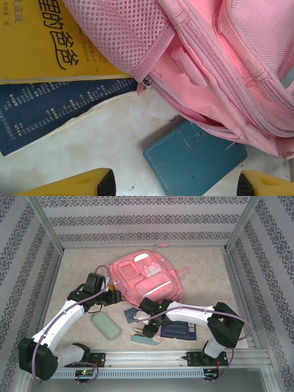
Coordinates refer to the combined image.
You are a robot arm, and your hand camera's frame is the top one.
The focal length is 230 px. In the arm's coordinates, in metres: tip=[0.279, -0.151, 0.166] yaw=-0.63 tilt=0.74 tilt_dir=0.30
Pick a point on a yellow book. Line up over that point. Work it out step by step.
Yellow book: pixel (24, 17)
Spot straight below the gripper: (106, 145)
Offset right in the image ≈ -0.073 m
Offset up in the image ≈ 0.108 m
Image right, in the arm's axes = (cos(yaw), sin(yaw)) = (cos(-0.63), sin(-0.63)) = (0.808, -0.589)
Image up, in the arm's axes = (-sin(yaw), cos(yaw)) = (0.589, 0.808)
Move = offset right · image right + offset up · image up = -0.073 · (0.808, -0.589) + 0.108 · (0.589, 0.808) = (0.005, 0.130) m
Target = tip + move = (0.279, -0.151) + (0.005, 0.130) = (0.284, -0.021) m
Length of the move = √(0.005² + 0.130²) = 0.130 m
Lined up before the move (within 0.02 m)? 0.130 ≥ 0.02, so no
